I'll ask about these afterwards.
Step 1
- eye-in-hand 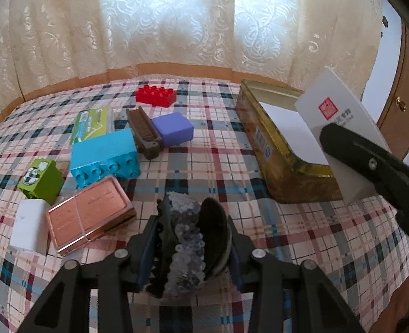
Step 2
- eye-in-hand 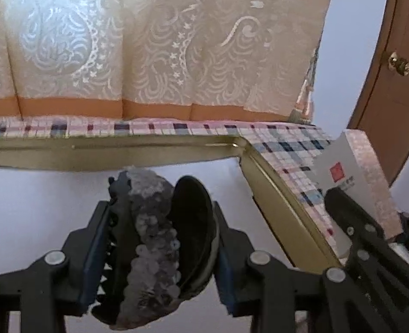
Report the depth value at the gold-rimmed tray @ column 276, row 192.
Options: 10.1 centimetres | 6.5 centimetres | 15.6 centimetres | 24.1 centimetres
24.1 centimetres

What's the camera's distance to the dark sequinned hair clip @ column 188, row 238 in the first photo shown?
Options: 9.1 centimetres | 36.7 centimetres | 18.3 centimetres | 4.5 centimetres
9.1 centimetres

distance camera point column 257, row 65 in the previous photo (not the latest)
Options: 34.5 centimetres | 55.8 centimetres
34.5 centimetres

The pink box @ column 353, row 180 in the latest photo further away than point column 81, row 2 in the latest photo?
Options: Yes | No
No

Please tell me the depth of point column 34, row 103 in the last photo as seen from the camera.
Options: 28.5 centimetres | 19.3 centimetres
28.5 centimetres

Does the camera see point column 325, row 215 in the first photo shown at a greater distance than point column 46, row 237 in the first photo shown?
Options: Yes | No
Yes

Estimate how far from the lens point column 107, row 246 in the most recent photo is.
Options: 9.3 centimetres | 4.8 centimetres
9.3 centimetres

